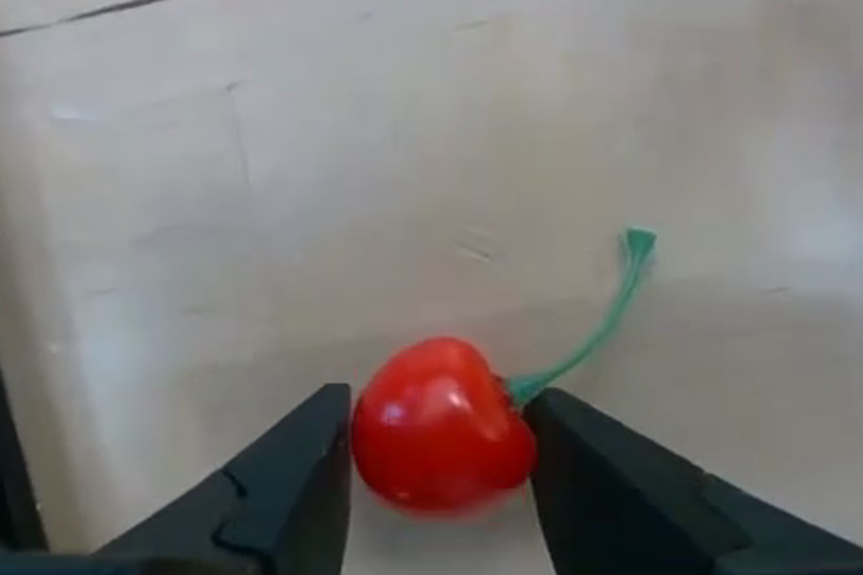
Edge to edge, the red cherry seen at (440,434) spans 24 mm.
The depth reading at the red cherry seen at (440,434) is 95 mm.
